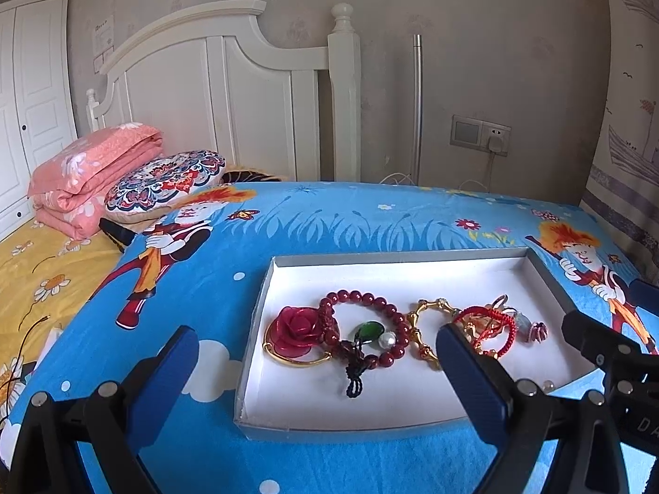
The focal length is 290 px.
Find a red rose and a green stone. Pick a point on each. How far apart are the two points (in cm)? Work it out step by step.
Red rose: pixel (296, 331), depth ≈ 21.2 cm
Green stone: pixel (369, 331), depth ≈ 23.0 cm
Difference across the image ≈ 5.9 cm
Depth difference = 23.0 - 21.2 = 1.8 cm
Total distance = √(difference across the image² + depth difference²) = √(5.9² + 1.8²) = 6.2 cm
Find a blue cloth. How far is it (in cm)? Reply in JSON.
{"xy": [335, 479], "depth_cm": 13.7}
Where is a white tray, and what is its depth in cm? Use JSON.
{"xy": [408, 398], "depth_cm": 18.0}
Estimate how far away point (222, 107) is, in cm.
88.1
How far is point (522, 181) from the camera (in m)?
0.68
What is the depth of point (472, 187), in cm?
75.7
